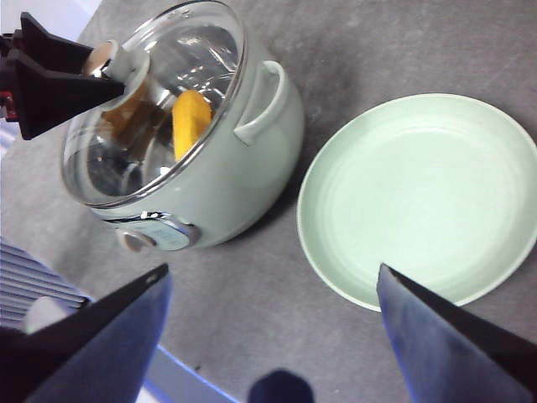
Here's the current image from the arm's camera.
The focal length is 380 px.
[request] If someone accidentally deleted half the image and the part of the plate @ (422, 189) survived, which half went, left or right?
[reply] Left
[request] If a marble started at the lid @ (118, 149) and rolled straight toward the right edge of the photo, would it cross the photo's centre line?
[reply] Yes
[request] If the image were mistakenly rotated a full 360 degrees, which side of centre would the lid @ (118, 149) land on, right or left?
[reply] Left
